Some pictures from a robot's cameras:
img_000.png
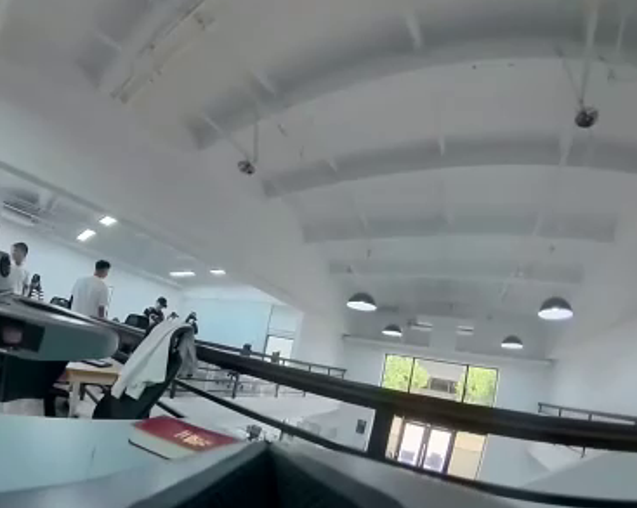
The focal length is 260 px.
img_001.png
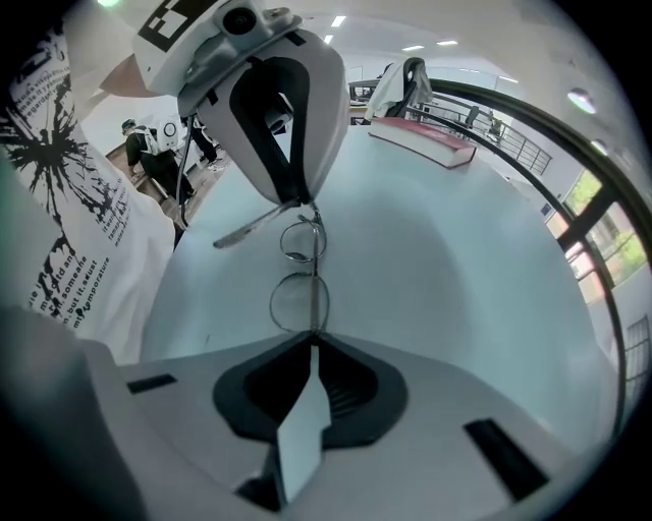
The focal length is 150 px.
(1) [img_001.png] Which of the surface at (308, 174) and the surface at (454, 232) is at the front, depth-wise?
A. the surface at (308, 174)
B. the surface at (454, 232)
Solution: A.
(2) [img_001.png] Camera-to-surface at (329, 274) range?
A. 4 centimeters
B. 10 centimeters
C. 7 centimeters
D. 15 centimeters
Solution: D.
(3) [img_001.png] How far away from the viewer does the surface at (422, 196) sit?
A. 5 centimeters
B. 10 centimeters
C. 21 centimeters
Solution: C.
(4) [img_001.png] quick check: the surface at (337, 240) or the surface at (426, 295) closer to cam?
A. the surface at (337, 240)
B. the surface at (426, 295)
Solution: B.
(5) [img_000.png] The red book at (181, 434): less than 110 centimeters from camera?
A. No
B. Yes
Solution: B.
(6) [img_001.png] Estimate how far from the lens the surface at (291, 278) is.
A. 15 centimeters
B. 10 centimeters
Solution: A.
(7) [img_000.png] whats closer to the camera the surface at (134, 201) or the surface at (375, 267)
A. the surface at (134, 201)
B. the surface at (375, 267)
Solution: A.
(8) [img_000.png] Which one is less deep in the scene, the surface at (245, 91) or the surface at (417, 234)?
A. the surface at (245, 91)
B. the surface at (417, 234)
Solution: A.
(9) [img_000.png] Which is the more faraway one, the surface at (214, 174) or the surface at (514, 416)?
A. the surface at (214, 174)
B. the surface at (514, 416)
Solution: A.
